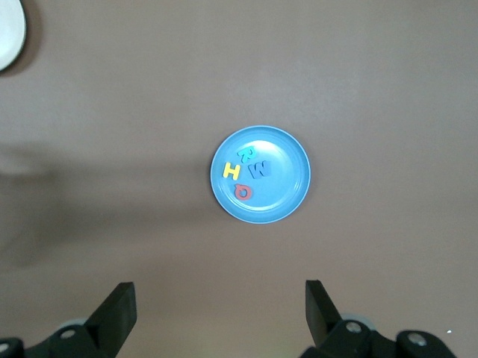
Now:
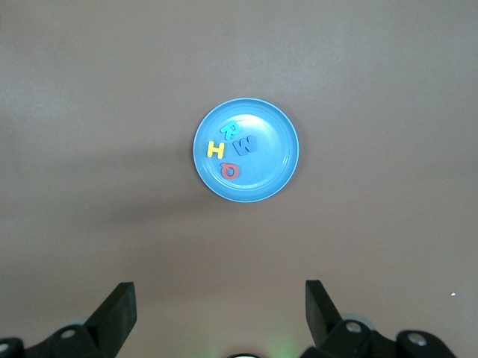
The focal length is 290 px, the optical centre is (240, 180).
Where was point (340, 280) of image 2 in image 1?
[339, 307]
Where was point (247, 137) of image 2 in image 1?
[262, 162]
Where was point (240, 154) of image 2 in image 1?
[254, 177]
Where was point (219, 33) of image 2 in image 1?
[246, 65]
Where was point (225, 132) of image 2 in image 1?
[242, 155]
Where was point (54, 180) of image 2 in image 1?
[74, 186]
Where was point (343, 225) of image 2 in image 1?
[346, 253]
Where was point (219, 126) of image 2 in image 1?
[237, 149]
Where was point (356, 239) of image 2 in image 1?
[358, 268]
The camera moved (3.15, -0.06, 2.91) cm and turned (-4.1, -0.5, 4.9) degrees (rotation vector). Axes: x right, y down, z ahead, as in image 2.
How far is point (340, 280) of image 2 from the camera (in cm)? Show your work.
Same point in image 1: (339, 307)
Lens distortion: small
Corrected for the turn = (339, 307) rotated by (4.1, 0.5, -4.9) degrees = (348, 275)
Parallax in x = 348 - 340 = 8 px, too small to triangulate
Estimated depth ~ 63.4 cm
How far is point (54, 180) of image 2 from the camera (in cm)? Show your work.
Same point in image 1: (74, 186)
Lens distortion: small
Corrected for the turn = (74, 186) rotated by (4.1, 0.5, -4.9) degrees = (78, 179)
Parallax in x = 78 - 54 = 24 px
Pixels from centre = 78 - 240 = -162 px
Depth = (focal length * move right - pixels from centre * move ahead) / parallax = (290 * 3.15 - (-162) * 2.91) / 24 = (913.5 - (-471.42)) / 24 = 1384.92 / 24 = 57.7 cm
